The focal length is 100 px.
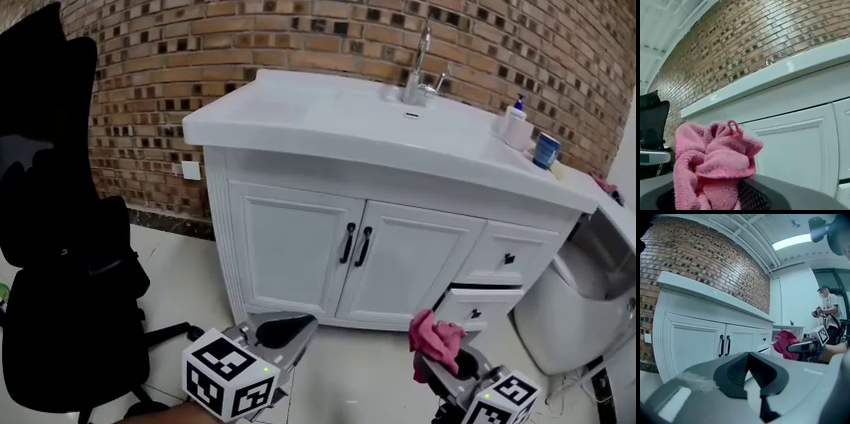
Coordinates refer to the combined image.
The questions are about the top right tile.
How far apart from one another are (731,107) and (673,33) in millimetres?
2467

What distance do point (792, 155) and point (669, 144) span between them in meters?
2.042

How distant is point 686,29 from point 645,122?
1.823 metres

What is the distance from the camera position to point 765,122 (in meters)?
0.356

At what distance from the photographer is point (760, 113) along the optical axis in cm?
36.6

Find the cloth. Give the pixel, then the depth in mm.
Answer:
(710,178), 69 mm

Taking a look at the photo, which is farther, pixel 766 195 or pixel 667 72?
pixel 667 72

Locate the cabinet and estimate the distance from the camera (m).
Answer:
[802, 145], 0.298 m

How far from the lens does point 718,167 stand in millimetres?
72

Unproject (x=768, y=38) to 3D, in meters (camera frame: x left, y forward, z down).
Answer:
(-0.230, 0.861, -0.572)

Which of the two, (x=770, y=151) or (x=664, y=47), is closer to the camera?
(x=770, y=151)

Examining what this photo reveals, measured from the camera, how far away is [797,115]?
0.315 meters

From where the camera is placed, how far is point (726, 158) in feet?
0.253

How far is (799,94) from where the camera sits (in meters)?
0.319

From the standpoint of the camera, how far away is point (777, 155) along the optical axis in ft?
1.065

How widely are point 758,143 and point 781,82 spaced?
28.0 cm

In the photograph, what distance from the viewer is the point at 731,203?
6.6 cm

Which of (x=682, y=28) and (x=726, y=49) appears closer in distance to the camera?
(x=726, y=49)

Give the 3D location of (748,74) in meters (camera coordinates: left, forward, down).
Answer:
(-0.035, 0.922, -0.270)
